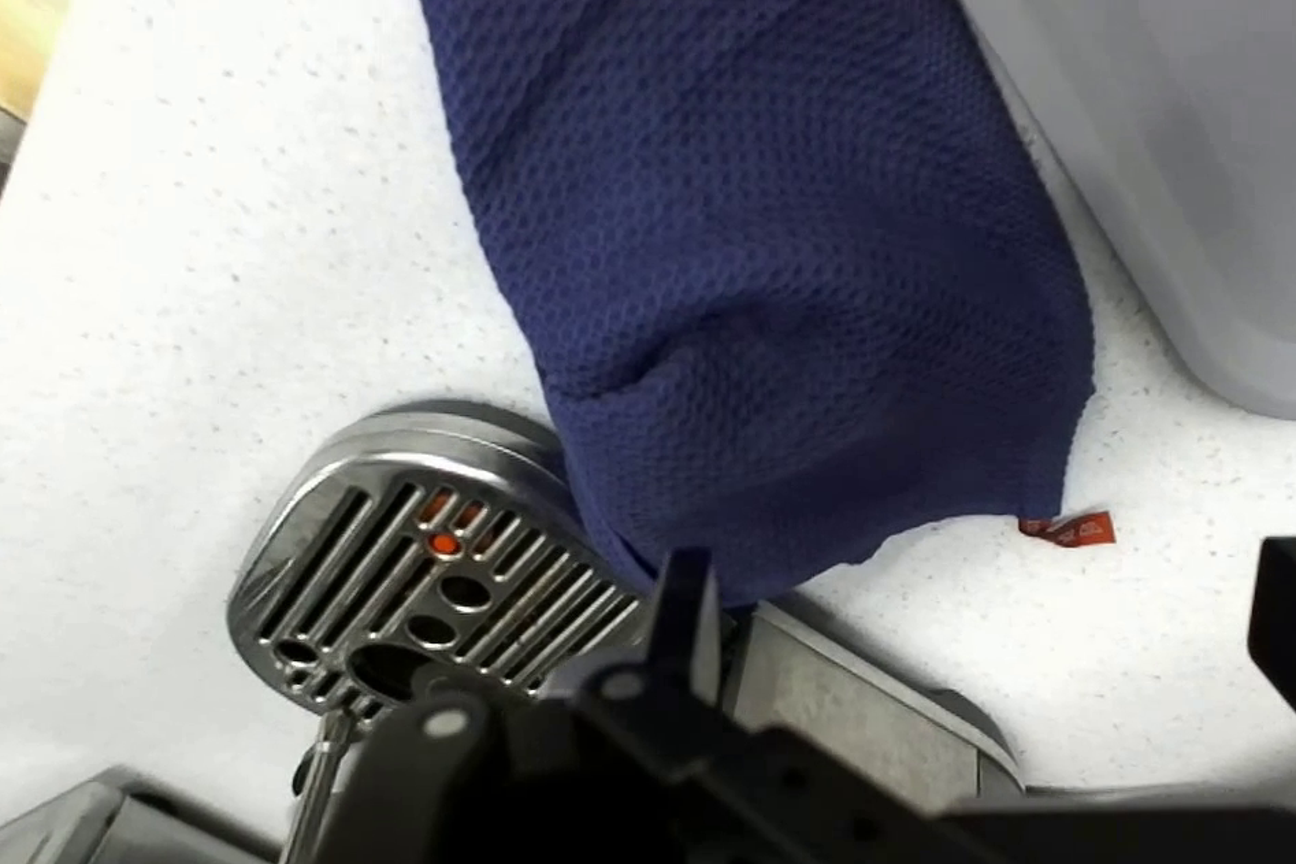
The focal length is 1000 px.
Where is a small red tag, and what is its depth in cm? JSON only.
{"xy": [1077, 527], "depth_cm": 37.5}
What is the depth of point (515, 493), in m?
0.355
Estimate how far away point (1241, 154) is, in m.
0.278
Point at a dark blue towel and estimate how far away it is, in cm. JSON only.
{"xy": [775, 289], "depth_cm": 25.5}
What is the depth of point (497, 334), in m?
0.349
